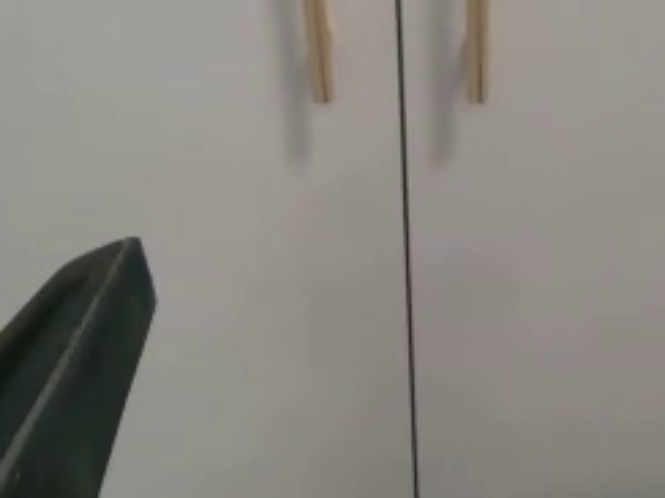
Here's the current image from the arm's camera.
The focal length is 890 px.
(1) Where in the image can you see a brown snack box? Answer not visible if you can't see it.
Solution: not visible
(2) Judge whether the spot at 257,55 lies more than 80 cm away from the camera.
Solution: No
